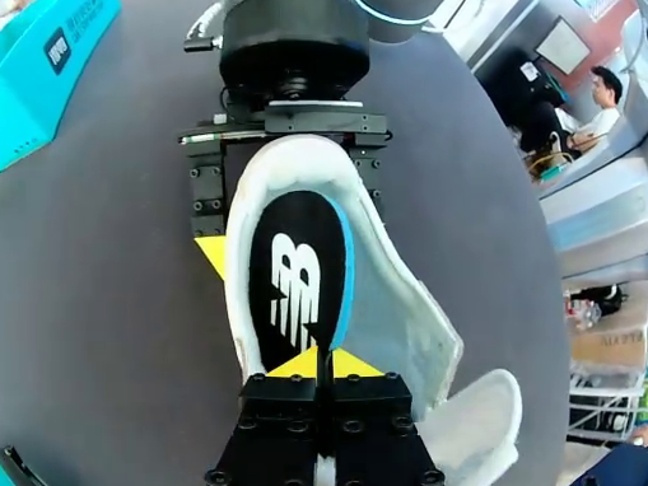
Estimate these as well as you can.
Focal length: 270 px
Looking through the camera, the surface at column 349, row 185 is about thirteen centimetres away.
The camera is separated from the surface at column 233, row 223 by twelve centimetres.
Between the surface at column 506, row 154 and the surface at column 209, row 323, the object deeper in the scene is the surface at column 506, row 154.
